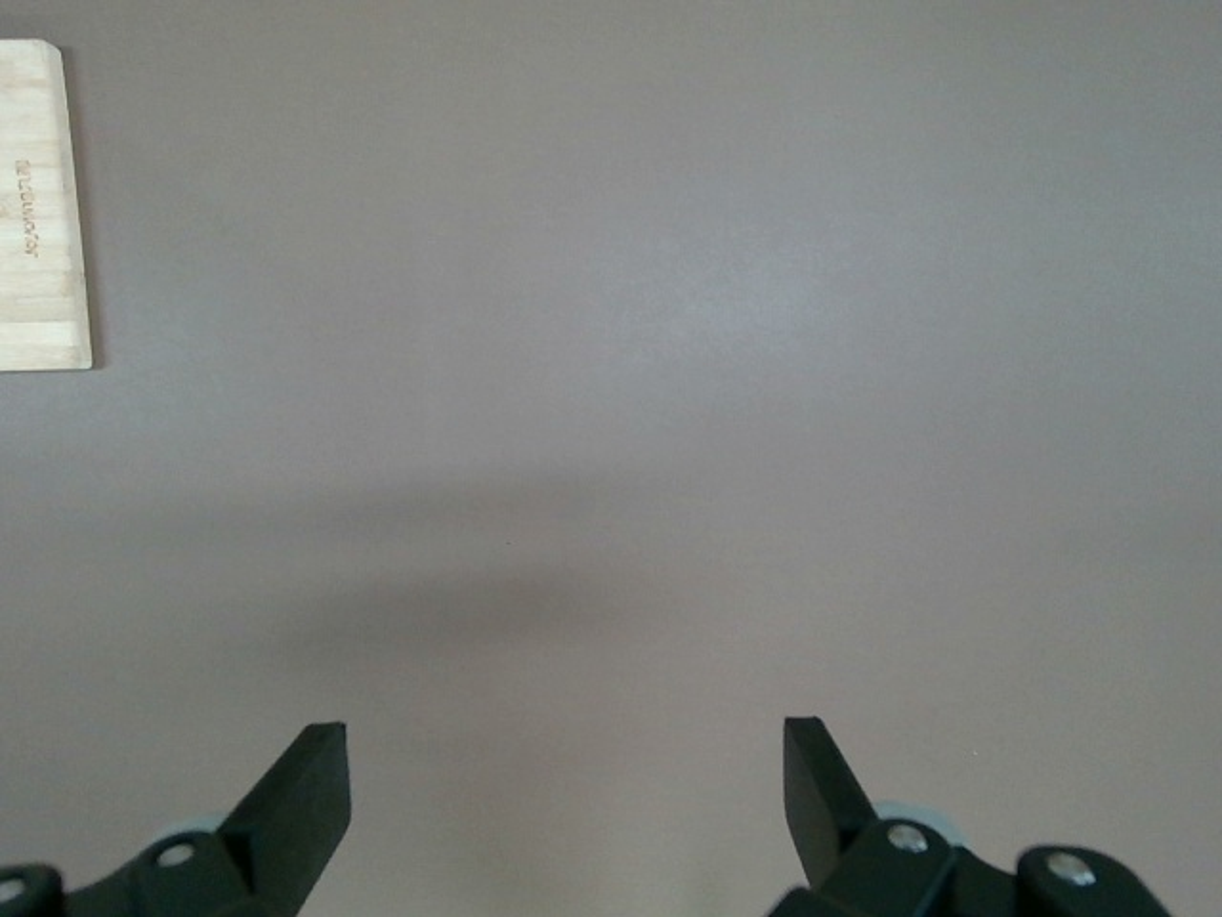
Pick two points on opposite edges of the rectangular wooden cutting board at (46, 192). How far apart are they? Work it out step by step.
Physical size ≈ 23.9 cm
Edges: (46, 42), (46, 369)
Size in the image = 369 − 42 = 327 px
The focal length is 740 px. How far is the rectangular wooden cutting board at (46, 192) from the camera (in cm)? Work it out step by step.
Distance from the camera = focal length × physical size ÷ size in the image = 740 × 23.9 ÷ 327 = 54.1 cm
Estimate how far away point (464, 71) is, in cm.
55.0
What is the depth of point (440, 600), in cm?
59.4
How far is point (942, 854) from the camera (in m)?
0.100
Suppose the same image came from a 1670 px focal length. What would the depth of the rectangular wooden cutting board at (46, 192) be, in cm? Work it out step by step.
Distance from the camera = focal length × physical size ÷ size in the image = 1670 × 23.9 ÷ 327 = 122.1 cm
